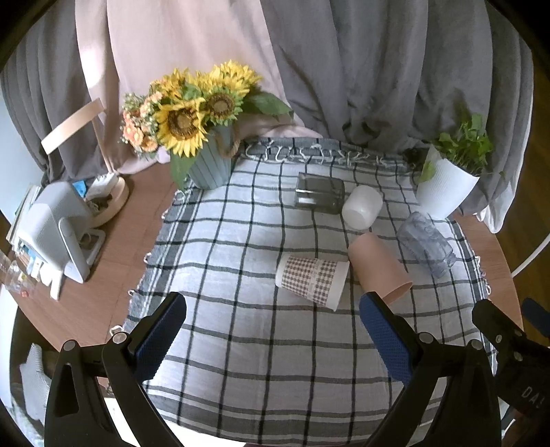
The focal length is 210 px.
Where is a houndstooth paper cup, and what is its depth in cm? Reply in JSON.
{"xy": [318, 280], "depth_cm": 26.4}
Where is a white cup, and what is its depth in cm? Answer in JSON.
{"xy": [361, 208], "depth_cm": 34.4}
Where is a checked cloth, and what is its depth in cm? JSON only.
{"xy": [260, 363], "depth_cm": 24.9}
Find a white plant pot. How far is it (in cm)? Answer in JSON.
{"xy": [440, 196], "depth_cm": 35.6}
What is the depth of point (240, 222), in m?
0.404
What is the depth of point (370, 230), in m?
0.384
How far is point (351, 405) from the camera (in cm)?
20.1
